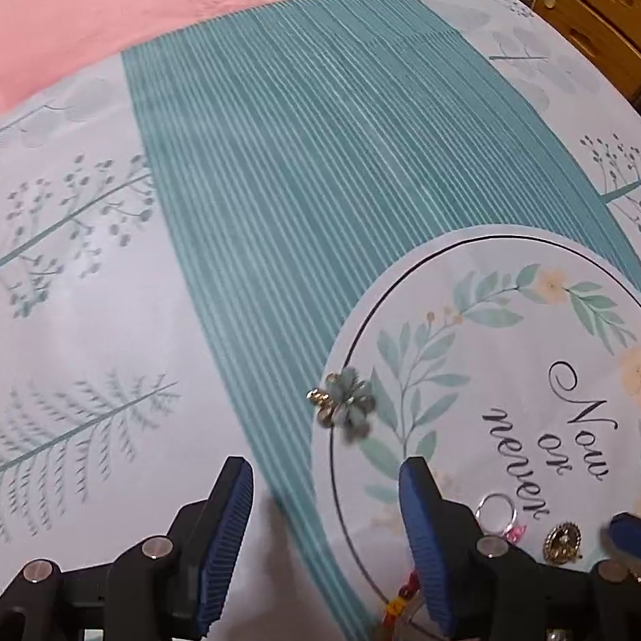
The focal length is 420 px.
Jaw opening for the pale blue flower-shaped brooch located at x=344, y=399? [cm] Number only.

2.3

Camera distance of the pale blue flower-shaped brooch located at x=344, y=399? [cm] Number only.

15.6

